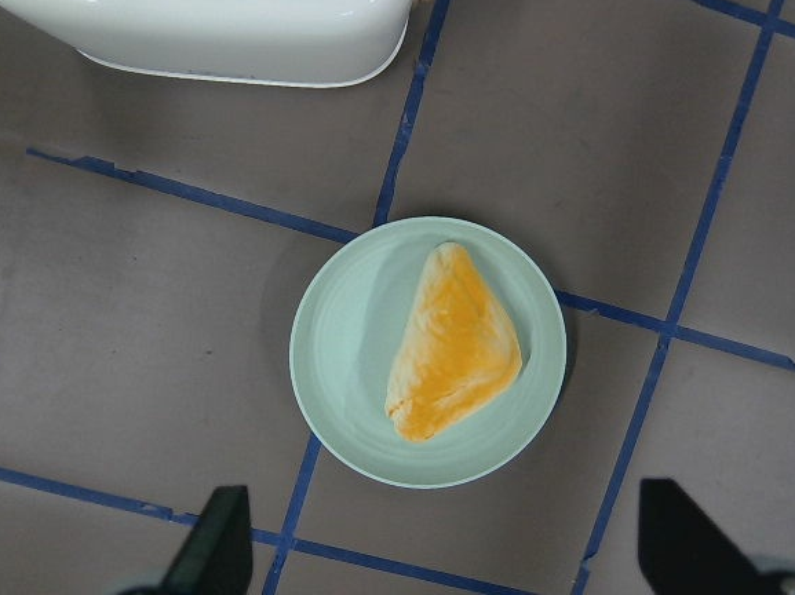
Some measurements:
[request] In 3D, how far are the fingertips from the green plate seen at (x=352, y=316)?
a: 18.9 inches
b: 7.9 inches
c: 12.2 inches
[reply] c
